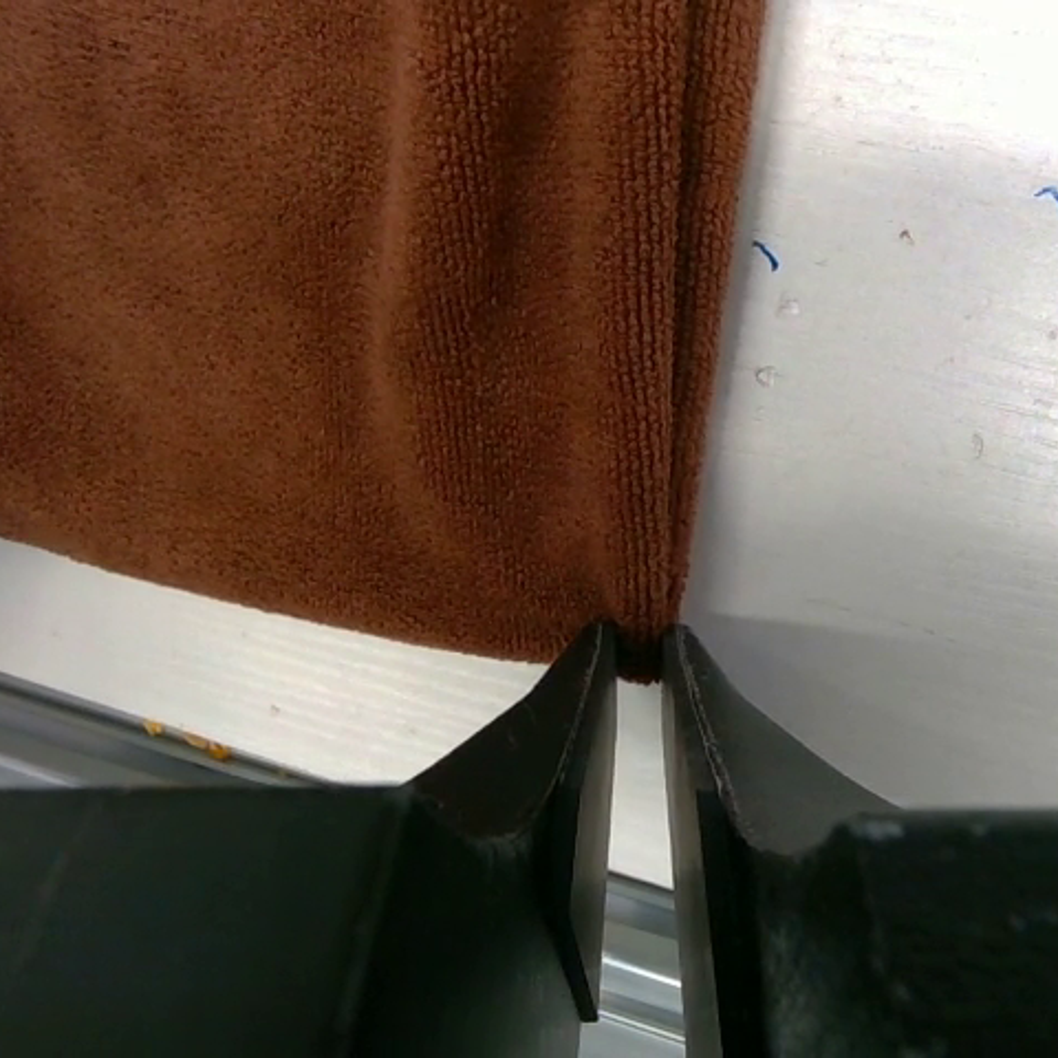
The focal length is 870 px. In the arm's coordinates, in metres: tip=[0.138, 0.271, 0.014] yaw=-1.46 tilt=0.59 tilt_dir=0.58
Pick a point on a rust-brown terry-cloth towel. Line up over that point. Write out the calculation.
Rust-brown terry-cloth towel: at (322, 298)
Where the gripper would land: (637, 647)
Gap right in the image: about -0.052 m
Gap up in the image: about 0.057 m
Image right, in the arm's axes = (cos(yaw), sin(yaw)) = (cos(-1.46), sin(-1.46)) = (0.111, -0.994)
Image up, in the arm's axes = (-sin(yaw), cos(yaw)) = (0.994, 0.111)
Move = gap right * image right + gap up * image up = -0.052 * (0.111, -0.994) + 0.057 * (0.994, 0.111) = (0.051, 0.058) m
Target = tip + move = (0.138, 0.271) + (0.051, 0.058) = (0.189, 0.329) m
Length of the move = sqrt(0.051^2 + 0.058^2) = 0.077 m
Lined up before moving (within 0.02 m)? 0.077 >= 0.02, so no
